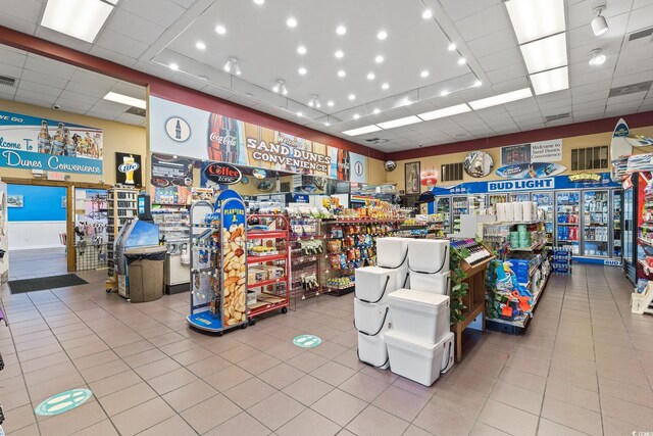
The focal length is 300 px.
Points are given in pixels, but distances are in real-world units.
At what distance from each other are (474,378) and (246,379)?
2.10 metres

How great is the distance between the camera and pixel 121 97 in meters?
6.98

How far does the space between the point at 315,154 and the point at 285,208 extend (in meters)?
4.53

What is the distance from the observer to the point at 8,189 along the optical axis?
1188 cm

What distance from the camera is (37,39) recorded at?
465cm

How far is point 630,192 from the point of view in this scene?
21.9ft

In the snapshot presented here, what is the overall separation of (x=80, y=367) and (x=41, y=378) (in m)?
0.28

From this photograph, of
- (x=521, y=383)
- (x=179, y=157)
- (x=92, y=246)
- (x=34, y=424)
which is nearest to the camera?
(x=34, y=424)

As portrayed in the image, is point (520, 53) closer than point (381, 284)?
No

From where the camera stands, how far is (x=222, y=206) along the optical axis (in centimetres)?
372

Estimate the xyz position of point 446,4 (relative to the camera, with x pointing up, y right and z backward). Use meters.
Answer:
(2.84, 1.60, -4.00)

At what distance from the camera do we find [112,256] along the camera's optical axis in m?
6.52

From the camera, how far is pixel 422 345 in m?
2.60

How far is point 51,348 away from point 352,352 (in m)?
3.39

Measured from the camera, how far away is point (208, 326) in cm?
379

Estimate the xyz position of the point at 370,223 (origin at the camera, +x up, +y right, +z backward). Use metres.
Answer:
(-0.11, 0.96, -6.52)

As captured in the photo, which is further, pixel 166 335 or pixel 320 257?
pixel 320 257

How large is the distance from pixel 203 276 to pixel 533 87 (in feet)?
24.7

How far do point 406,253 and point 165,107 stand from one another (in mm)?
5574

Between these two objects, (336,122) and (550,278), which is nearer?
(550,278)

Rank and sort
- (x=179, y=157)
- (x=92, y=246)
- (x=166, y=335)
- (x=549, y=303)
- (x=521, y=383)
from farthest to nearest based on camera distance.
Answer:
1. (x=92, y=246)
2. (x=179, y=157)
3. (x=549, y=303)
4. (x=166, y=335)
5. (x=521, y=383)

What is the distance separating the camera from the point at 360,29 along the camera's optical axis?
15.1 ft

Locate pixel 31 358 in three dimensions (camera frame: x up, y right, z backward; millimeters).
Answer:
(-1480, -3104, -3158)
